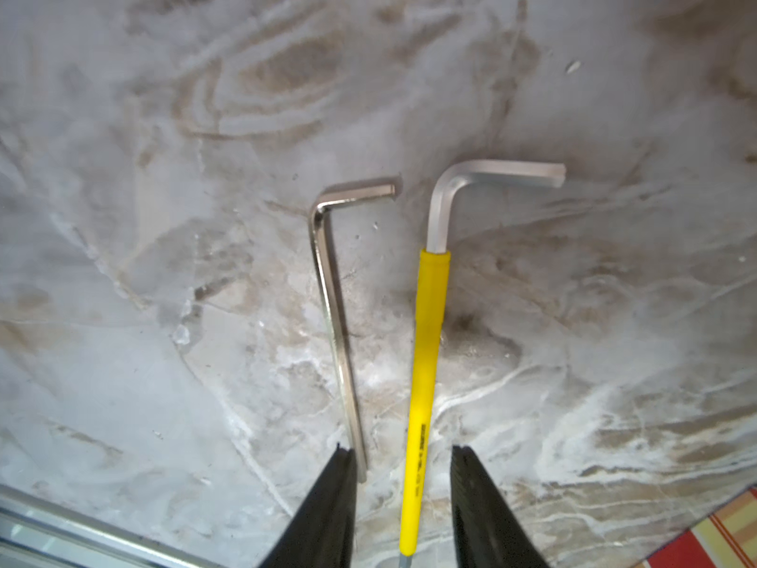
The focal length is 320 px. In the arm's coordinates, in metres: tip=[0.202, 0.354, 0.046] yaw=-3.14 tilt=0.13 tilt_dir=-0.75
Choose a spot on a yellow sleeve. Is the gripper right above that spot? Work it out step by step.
Yellow sleeve: pixel (424, 368)
Spot straight below the gripper: (413, 407)
Gap right in the image ≈ 0.004 m
Gap up in the image ≈ 0.017 m
Image right, in the arm's axes = (cos(yaw), sin(yaw)) = (cos(-3.14), sin(-3.14)) = (-1.000, -0.002)
Image up, in the arm's axes = (-sin(yaw), cos(yaw)) = (0.002, -1.000)
Move = gap right × image right + gap up × image up = 0.004 × (-1.000, -0.002) + 0.017 × (0.002, -1.000) = (-0.004, -0.017) m
Target = tip + move = (0.202, 0.354) + (-0.004, -0.017) = (0.198, 0.337) m
Distance to move = √((-0.004)² + (-0.017)²) = 0.017 m
Lined up (within 0.02 m)? 0.017 < 0.02, so yes
